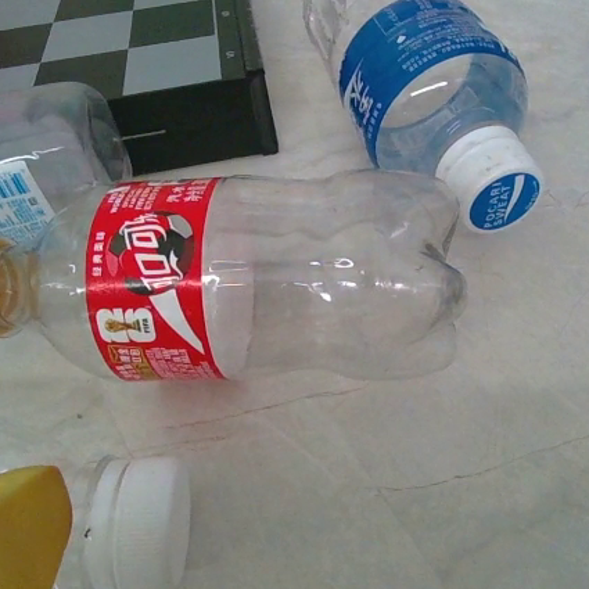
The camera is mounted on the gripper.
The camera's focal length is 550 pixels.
The sideways correction needed to align the end effector with the white cap seen at (139, 524) is 4 centimeters left.
Measured left/right from the fingertips, the blue-labelled bottle seen at (433, 92) sits 3 centimeters right.
The up/down offset of the white cap seen at (139, 524) from the tool axis, in the gripper's frame, is 3 centimeters down.
On the wrist cam picture, the blue-labelled bottle seen at (433, 92) is away from where the fingers aim, vertically, by 5 centimeters up.
For the fingertips to be even with the white cap seen at (139, 524), the arm must advance 2 centimeters.
The forward distance from the fingertips along the approach axis to the blue-labelled bottle seen at (433, 92) is 13 centimeters.
